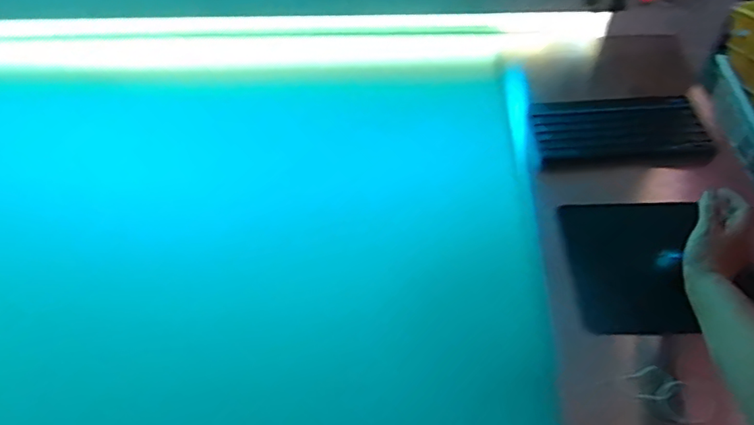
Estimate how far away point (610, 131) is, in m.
0.85
